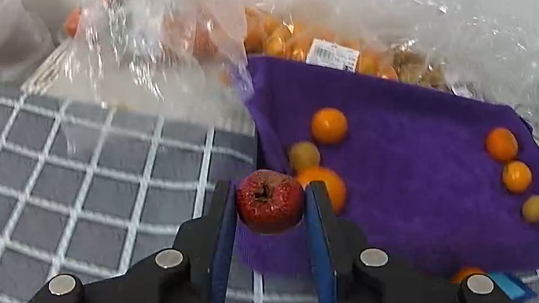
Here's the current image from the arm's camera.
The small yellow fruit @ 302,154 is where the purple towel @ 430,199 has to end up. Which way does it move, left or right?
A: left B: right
A
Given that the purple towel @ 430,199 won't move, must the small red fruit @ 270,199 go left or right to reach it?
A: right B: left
A
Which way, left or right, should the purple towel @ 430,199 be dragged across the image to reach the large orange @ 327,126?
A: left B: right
A
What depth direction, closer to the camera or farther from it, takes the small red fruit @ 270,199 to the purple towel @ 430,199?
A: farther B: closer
A
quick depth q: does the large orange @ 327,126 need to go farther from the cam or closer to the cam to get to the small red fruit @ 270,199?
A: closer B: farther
A
